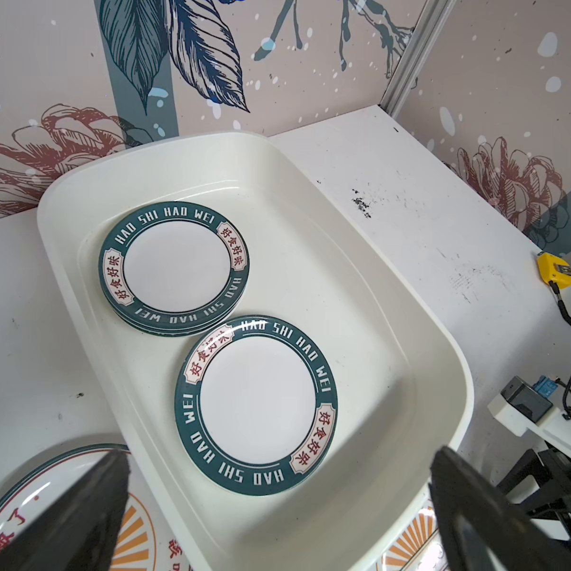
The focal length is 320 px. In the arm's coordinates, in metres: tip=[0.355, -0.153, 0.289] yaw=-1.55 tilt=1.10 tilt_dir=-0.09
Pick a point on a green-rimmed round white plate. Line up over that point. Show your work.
Green-rimmed round white plate: at (149, 550)
Where the gripper would land: (221, 505)
Error right in the image ~ -0.060 m
Error up in the image ~ -0.032 m
Image right, in the arm's axes = (cos(yaw), sin(yaw)) = (cos(-1.55), sin(-1.55)) = (0.021, -1.000)
Image up, in the arm's axes = (-sin(yaw), cos(yaw)) = (1.000, 0.021)
Move = error right * image right + error up * image up = -0.060 * (0.021, -1.000) + (-0.032) * (1.000, 0.021) = (-0.033, 0.059) m
New position = tip + move = (0.355, -0.153) + (-0.033, 0.059) = (0.322, -0.094) m
Distance to move = sqrt((-0.033)**2 + 0.059**2) = 0.068 m
Lined up before moving (within 0.02 m)? 0.068 >= 0.02, so no
